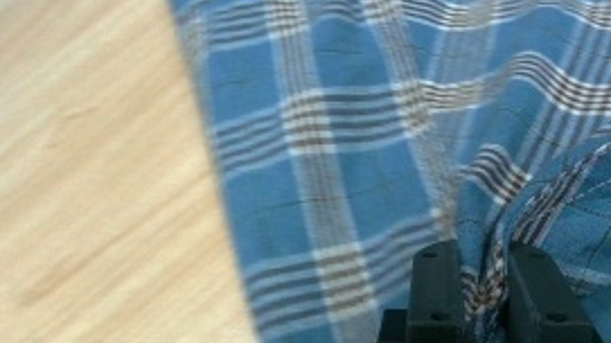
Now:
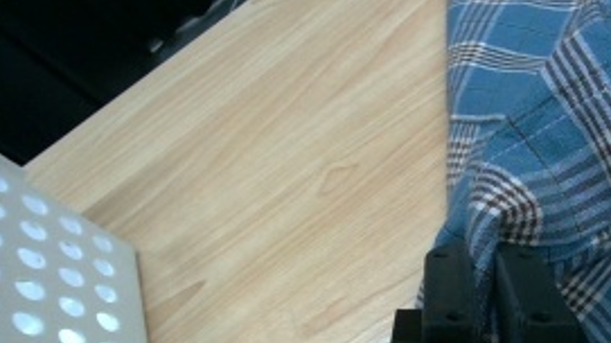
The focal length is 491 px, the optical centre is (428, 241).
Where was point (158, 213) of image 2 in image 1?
out of view
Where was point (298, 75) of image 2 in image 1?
[29, 19]
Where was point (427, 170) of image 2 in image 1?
[169, 104]
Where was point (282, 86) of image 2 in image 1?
[10, 33]
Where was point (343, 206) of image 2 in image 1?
[77, 155]
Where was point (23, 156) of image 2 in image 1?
out of view
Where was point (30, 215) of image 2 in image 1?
out of view
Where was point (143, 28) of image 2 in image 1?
out of view
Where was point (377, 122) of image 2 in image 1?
[118, 61]
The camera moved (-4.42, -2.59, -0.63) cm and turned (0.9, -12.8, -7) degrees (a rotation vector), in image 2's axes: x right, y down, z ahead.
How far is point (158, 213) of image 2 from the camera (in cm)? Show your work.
In image 1: out of view, so can't triangulate
Depth by eye ≈ 25.0 cm
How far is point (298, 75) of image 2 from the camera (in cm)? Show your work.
In image 1: (29, 19)
Lens distortion: small
Corrected for the turn = (29, 19) rotated by (-0.9, 12.8, 7) degrees = (211, 22)
Disparity in x = 211 - 298 = -87 px
Pixels from centre = 211 - 428 = -217 px
Depth = (focal length · move right - pixels from centre · move ahead) / disparity = (491 · (-4.42) - (-217) · (-0.63)) / (-87) = (-2170.22 - 136.71) / (-87) = -2306.93 / (-87) = 26.5 cm
